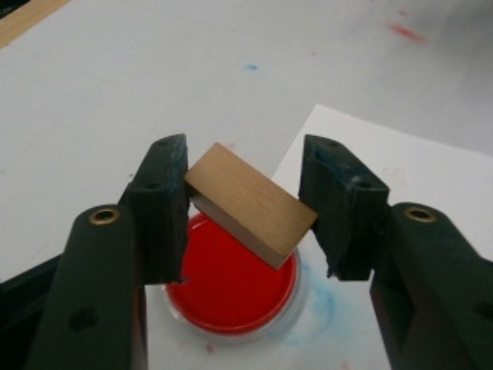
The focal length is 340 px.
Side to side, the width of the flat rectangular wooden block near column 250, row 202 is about 17mm.
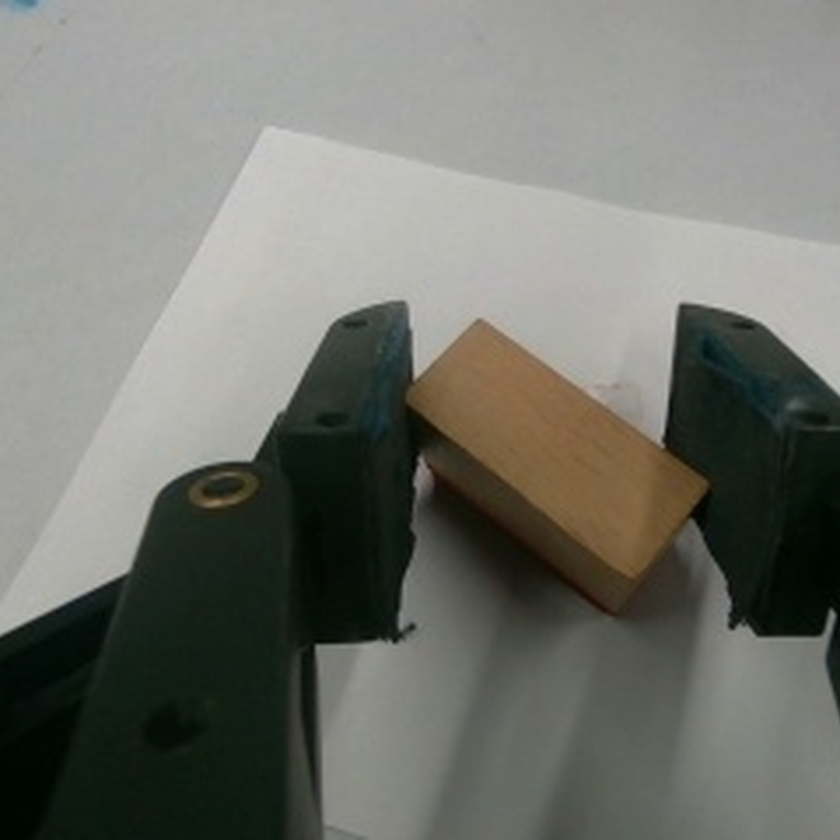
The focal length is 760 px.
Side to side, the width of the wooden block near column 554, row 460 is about 18mm.
